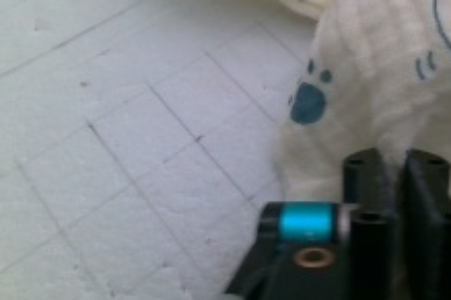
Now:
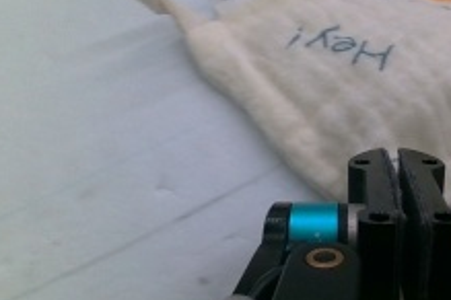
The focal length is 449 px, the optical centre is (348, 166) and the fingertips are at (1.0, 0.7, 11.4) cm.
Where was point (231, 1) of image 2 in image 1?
out of view
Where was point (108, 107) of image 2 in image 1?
out of view
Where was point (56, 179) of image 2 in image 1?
out of view
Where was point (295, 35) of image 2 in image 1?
out of view
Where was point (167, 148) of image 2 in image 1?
[39, 0]
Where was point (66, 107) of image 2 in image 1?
out of view
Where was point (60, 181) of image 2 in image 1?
out of view
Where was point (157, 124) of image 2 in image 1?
out of view
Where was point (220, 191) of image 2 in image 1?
[91, 24]
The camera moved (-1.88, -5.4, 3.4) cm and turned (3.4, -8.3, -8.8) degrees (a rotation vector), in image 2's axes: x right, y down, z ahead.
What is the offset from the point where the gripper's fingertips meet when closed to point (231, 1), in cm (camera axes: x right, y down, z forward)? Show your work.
Same point in image 1: out of view, so can't triangulate
Depth by eye ~ 15.9 cm
Right of the camera = (x - centre x) * depth / focal length = (231 - 348) * 15.9 / 449 = -4.1 cm
Down from the camera = (y - centre y) * depth / focal length = (1 - 166) * 15.9 / 449 = -5.8 cm
Offset = (right, down, depth) - fingertips = (-4.1, -5.8, 15.9) - (1.0, 0.7, 11.4) = (-5.1, -6.5, 4.5) cm
Between the fingers? no
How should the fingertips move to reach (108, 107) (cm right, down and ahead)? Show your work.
Same point in image 1: out of view, so can't triangulate
Depth by eye ~ 13.5 cm
Right of the camera = (x - centre x) * depth / focal length = (108 - 348) * 13.5 / 449 = -7.2 cm
Down from the camera = (y - centre y) * depth / focal length = (107 - 166) * 13.5 / 449 = -1.8 cm
Offset = (right, down, depth) - fingertips = (-7.2, -1.8, 13.5) - (1.0, 0.7, 11.4) = (-8.2, -2.5, 2.1) cm
Between the fingers? no
